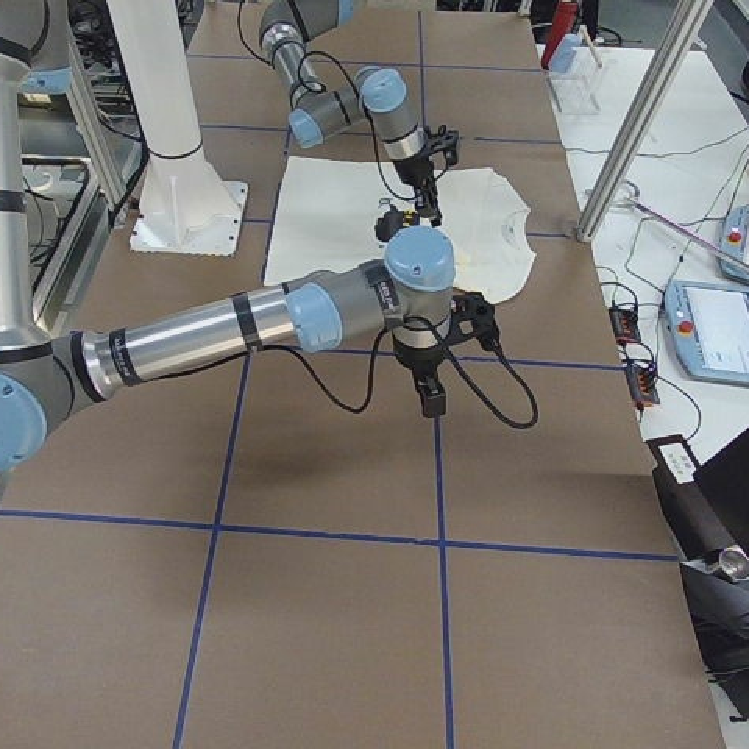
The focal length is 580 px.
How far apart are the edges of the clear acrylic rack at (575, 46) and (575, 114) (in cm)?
21.2
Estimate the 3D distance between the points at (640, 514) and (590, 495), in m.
0.088
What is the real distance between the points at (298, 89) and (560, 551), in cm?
102.4
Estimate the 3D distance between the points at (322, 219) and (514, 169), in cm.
58.1
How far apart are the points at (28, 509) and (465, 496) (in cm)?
79.2
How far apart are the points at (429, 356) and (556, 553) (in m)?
0.495
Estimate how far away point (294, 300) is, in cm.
63.4
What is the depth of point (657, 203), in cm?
168.9
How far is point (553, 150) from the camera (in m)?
1.652
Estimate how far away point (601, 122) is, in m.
1.928
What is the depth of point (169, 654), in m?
0.907
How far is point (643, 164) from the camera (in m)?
1.793
